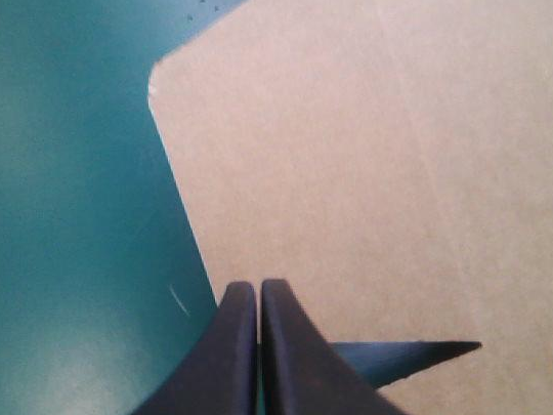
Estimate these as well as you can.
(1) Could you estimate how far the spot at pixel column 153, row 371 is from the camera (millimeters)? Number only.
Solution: 252
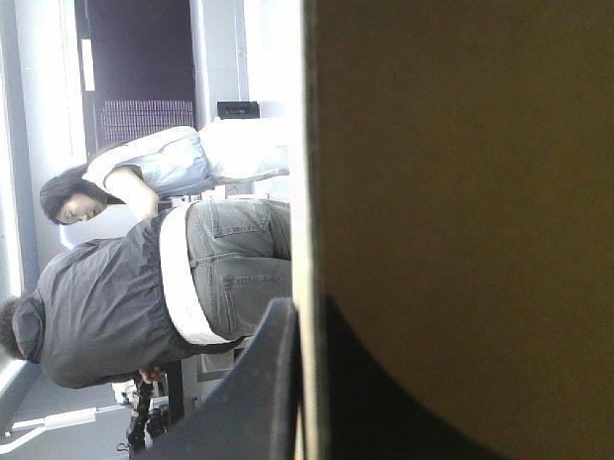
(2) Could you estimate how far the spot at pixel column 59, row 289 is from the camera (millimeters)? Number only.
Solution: 1232
